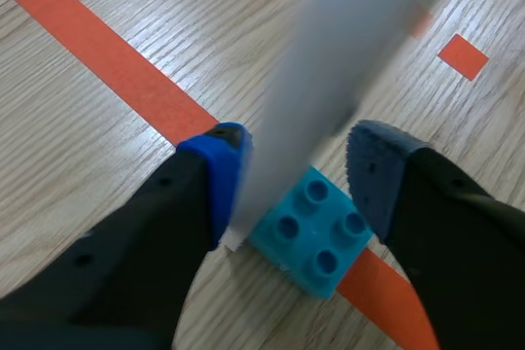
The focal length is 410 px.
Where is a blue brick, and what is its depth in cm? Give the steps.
Position in the image: (309, 229)
Edge pixels: (284, 271), (348, 198)
Size in the image = √((348 − 284)² + (271 − 198)²) = 97 px
Real size ≈ 3.3 cm
Distance from the camera = focal length × real size ÷ size in the image = 410 × 3.3 ÷ 97 = 13.9 cm
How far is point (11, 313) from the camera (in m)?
0.061
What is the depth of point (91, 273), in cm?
7.0
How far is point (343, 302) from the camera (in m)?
0.147
